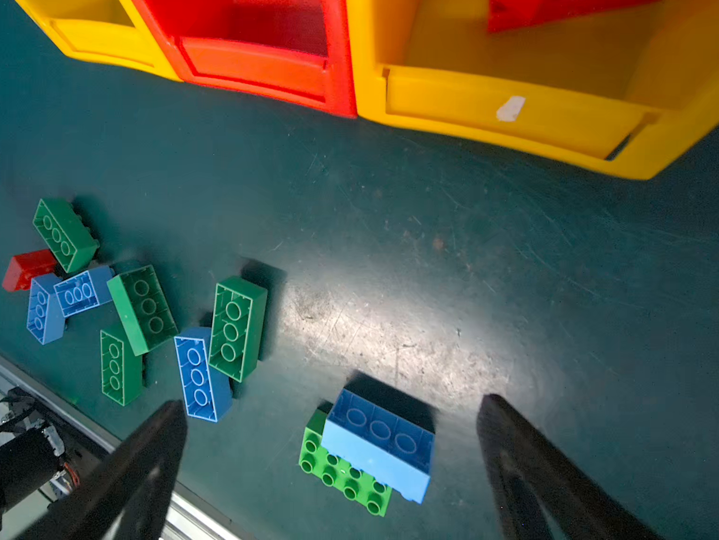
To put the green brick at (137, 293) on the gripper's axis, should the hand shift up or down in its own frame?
down
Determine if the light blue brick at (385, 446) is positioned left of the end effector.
no
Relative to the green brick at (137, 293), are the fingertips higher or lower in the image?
lower
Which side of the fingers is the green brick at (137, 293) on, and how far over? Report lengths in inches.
left: 5.9 inches
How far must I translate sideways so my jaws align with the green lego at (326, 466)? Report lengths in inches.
right: 0.3 inches
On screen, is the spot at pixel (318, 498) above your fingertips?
no
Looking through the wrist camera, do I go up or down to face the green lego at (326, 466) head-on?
down
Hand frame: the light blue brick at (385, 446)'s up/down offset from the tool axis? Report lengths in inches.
down: 3.9 inches
